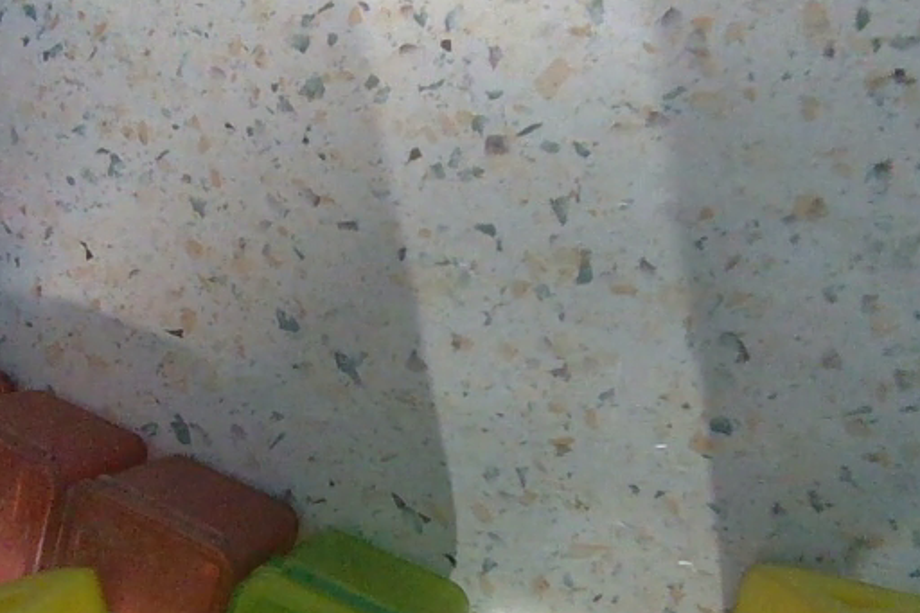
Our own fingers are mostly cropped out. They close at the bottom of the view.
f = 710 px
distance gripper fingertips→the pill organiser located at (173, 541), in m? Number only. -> 0.033
